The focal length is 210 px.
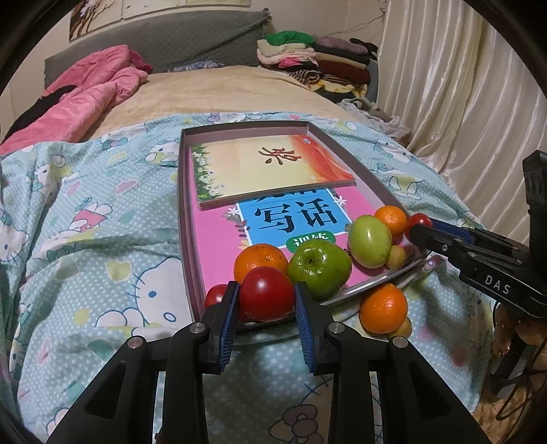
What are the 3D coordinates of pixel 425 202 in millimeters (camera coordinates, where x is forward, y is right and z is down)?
(253, 237, -48)

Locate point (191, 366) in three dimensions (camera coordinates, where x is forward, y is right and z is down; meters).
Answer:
(0.054, -0.025, 0.043)

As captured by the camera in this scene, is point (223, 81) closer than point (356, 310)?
No

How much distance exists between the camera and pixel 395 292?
141 millimetres

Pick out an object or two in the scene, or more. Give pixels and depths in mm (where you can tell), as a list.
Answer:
- green fruit (370,243): 163 mm
- pink quilt (79,99)
- orange (384,309): 137 mm
- shallow box (185,219)
- blue cartoon-print bedspread (85,239)
- small red tomato (215,295): 124 mm

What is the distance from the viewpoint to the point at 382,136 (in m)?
0.435

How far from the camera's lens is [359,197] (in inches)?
10.03

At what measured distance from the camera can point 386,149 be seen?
15.12 inches

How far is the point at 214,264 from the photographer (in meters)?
0.171

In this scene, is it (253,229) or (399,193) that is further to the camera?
(399,193)

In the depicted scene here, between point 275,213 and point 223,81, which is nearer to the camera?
point 275,213

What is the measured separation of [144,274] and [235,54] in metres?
1.970

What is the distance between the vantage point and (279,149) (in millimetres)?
295

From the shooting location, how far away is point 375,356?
61 millimetres

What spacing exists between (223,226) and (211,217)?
19mm

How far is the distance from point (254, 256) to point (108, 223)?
0.161m

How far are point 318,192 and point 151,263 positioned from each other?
20.0 cm

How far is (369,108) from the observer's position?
1232mm
